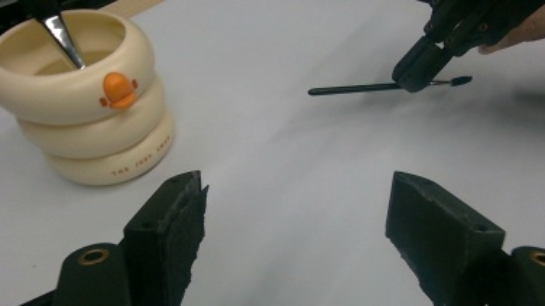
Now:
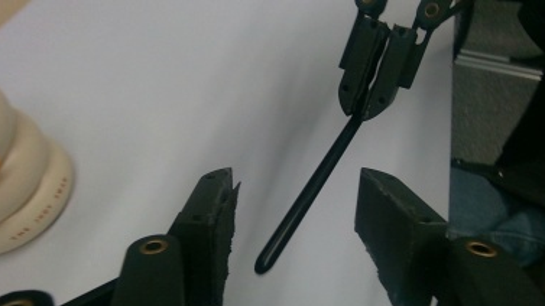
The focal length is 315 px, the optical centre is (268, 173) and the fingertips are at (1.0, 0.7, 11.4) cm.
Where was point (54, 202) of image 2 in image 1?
[154, 154]
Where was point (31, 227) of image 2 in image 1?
[130, 168]
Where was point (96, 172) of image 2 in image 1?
[192, 141]
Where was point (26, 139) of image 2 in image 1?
[155, 90]
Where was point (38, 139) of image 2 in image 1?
[160, 97]
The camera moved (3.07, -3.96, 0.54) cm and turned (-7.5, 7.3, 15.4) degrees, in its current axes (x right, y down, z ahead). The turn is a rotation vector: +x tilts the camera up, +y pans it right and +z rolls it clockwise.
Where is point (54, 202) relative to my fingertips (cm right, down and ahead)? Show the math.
Same point in image 1: (154, 154)
Lens distortion: small
With the camera's turn undone = (154, 154) rotated by (7.5, -7.3, -15.4) degrees = (98, 149)
Shift in y = 149 - 202 = -53 px
Pixels from centre = 149 - 173 = -24 px
Depth = (focal length · move down - pixels from centre · move ahead) / shift = (315 · (-3.96) - (-24) · 0.54) / (-53) = (-1247.4 - (-12.96)) / (-53) = -1234.44 / (-53) = 23.3 cm
Right of the camera ≈ -16.0 cm
Down from the camera ≈ 2.2 cm
From the fingertips = (right, down, depth) - fingertips = (-16.0, 2.2, 23.3) - (1.0, 0.7, 11.4) = (-17.0, 1.5, 11.9) cm
Would the fingertips close on that exact spot? no
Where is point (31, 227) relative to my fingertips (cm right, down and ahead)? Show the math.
Same point in image 1: (130, 168)
Lens distortion: small
With the camera's turn undone = (130, 168) rotated by (7.5, -7.3, -15.4) degrees = (77, 170)
Shift in y = 170 - 227 = -57 px
Pixels from centre = 170 - 173 = -3 px
Depth = (focal length · move down - pixels from centre · move ahead) / shift = (315 · (-3.96) - (-3) · 0.54) / (-57) = (-1247.4 - (-1.62)) / (-57) = -1245.78 / (-57) = 21.9 cm
Right of the camera ≈ -16.7 cm
Down from the camera ≈ 3.8 cm
From the fingertips = (right, down, depth) - fingertips = (-16.7, 3.8, 21.9) - (1.0, 0.7, 11.4) = (-17.7, 3.1, 10.5) cm
Would the fingertips close on that exact spot? no
